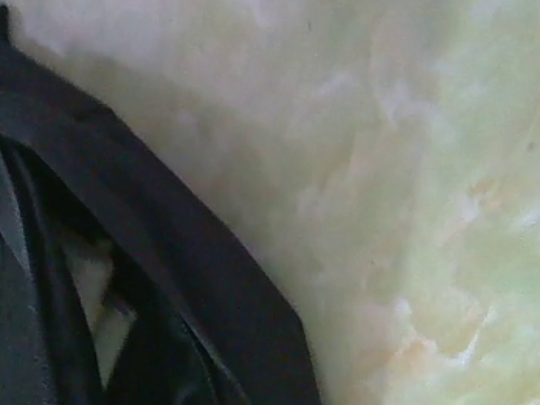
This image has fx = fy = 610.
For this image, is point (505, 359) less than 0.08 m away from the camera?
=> No
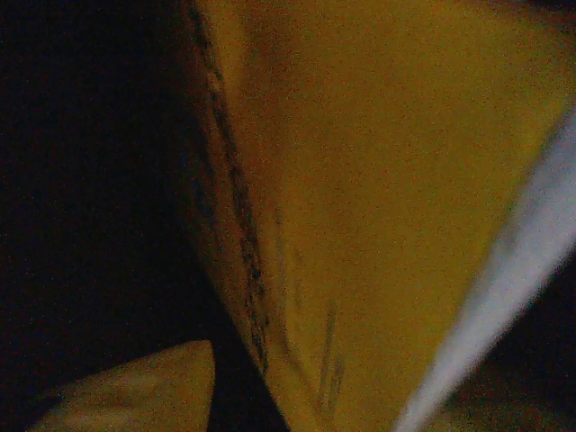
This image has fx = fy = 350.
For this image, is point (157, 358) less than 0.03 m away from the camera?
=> No
